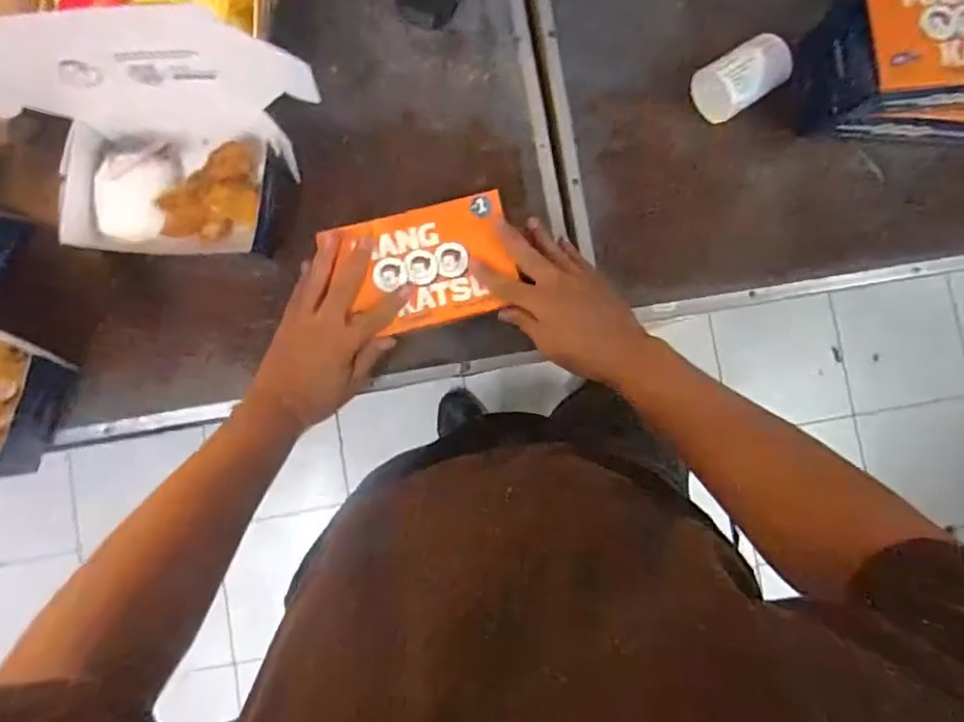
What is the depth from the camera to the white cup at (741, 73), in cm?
62.5
